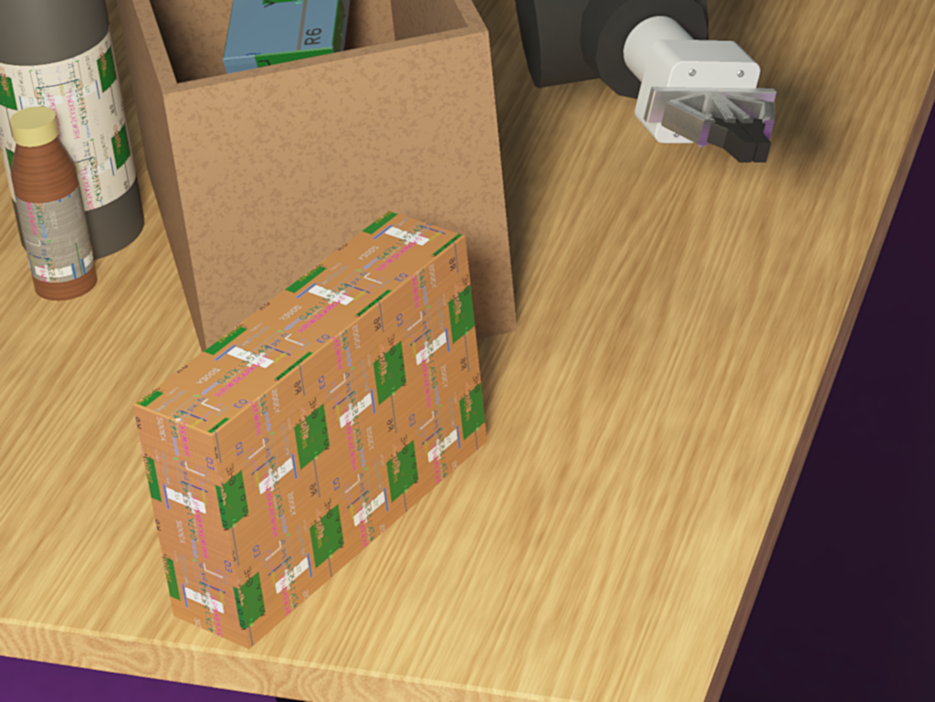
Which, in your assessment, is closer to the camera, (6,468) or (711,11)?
(6,468)

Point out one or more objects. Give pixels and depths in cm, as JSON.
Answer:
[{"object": "bottle", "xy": [50, 207], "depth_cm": 188.8}]

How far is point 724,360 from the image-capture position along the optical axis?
1.802m

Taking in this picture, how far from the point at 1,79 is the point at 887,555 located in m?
1.060

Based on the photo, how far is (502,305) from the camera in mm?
1837

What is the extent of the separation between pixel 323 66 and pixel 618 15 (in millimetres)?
213

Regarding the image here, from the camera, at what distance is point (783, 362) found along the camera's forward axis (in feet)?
5.887

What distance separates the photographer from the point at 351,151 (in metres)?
1.748

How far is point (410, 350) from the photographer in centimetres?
165.6

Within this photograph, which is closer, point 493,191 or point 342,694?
point 342,694

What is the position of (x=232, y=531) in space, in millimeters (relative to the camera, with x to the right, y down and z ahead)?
(-129, 99, 1565)

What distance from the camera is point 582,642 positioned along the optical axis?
1.590 metres

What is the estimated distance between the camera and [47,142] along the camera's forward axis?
1870 millimetres

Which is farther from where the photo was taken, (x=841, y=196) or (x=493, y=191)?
(x=841, y=196)

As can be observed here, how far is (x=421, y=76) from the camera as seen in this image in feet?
5.682

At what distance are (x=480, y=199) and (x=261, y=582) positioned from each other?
1.044 feet

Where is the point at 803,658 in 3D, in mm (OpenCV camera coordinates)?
(320, 292, 2710)

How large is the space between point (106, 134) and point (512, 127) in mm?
310
